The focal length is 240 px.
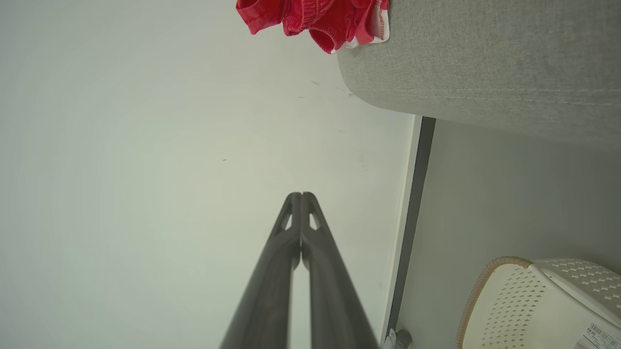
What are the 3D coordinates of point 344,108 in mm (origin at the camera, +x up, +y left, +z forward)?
(225, -89, 624)

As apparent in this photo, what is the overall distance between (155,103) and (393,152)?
643 millimetres

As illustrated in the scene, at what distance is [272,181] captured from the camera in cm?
68.6

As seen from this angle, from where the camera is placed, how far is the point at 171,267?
29.70 inches

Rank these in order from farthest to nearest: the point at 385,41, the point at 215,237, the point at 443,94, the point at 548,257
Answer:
the point at 215,237 → the point at 548,257 → the point at 385,41 → the point at 443,94

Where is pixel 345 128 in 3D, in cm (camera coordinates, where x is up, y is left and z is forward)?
(17.8, -9.6, 64.7)

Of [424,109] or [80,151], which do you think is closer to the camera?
[424,109]

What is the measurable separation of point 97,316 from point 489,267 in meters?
1.170

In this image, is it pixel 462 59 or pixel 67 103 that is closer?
pixel 462 59

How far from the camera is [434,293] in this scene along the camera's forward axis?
72.4 cm

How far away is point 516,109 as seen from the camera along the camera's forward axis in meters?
0.156

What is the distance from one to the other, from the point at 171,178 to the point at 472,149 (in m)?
0.778

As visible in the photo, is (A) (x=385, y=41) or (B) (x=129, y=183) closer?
(A) (x=385, y=41)

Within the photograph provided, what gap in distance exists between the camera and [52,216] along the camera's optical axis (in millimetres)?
612

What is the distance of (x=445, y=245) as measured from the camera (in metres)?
0.676

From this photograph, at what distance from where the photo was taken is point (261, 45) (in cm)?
54.0

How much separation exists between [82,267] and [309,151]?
0.795 m

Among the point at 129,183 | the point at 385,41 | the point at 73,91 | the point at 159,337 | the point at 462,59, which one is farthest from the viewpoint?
the point at 159,337

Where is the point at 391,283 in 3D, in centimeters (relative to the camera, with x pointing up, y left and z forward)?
(-35.6, -31.4, 91.1)

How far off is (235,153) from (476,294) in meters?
0.623

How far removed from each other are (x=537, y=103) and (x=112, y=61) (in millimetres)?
729

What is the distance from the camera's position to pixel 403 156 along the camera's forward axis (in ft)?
2.304

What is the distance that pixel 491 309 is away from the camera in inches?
16.70
